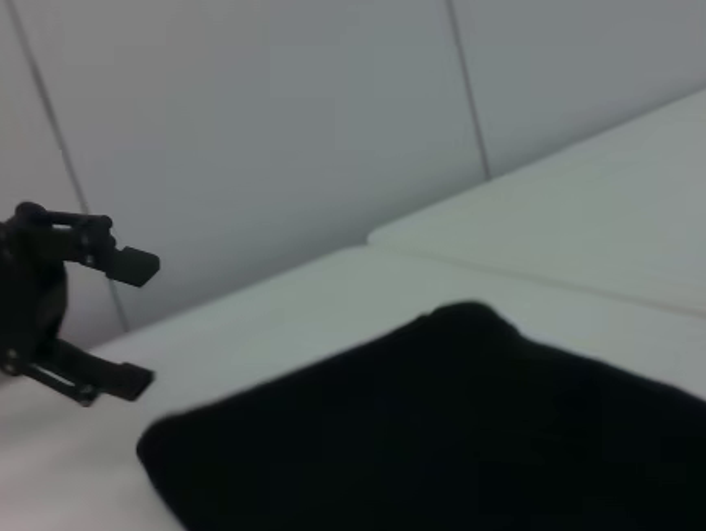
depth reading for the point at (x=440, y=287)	28.9 inches
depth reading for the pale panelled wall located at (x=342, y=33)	36.6 inches
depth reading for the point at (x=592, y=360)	21.6 inches
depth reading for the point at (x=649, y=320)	23.0 inches
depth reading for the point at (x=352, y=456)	20.1 inches
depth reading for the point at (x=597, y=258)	27.9 inches
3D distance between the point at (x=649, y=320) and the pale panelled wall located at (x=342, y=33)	18.4 inches
